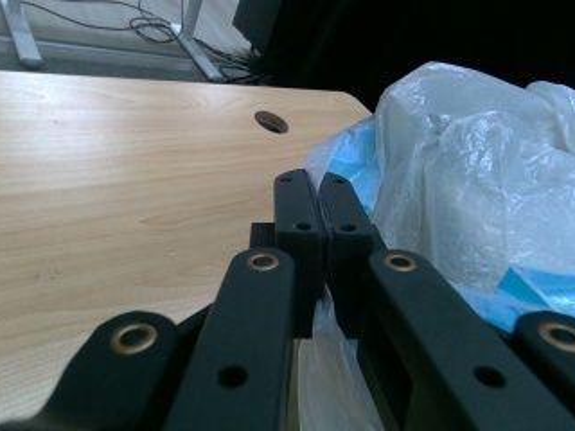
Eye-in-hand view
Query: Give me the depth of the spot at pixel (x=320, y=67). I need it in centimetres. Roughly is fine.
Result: Close to 161 centimetres.
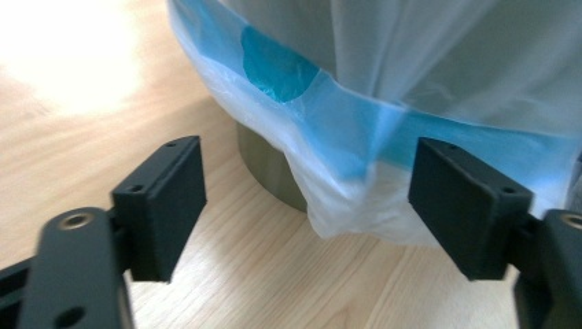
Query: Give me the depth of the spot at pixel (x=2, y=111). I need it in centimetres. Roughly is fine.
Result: Close to 22 centimetres.
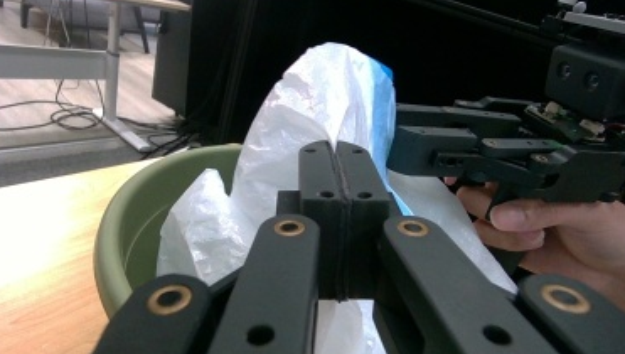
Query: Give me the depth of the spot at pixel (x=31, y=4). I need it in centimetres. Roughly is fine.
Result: Close to 284 centimetres.
